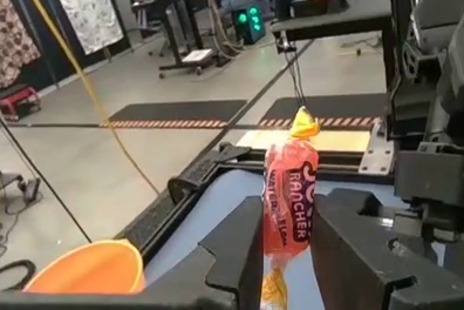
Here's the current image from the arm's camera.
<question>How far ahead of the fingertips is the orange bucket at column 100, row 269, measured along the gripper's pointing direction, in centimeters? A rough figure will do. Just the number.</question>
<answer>31</answer>
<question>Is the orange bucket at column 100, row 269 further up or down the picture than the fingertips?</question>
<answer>down</answer>
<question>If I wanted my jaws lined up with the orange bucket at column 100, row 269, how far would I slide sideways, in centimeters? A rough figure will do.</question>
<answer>left 20</answer>
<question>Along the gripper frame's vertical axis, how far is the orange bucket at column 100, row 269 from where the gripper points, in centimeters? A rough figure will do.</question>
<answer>down 25</answer>
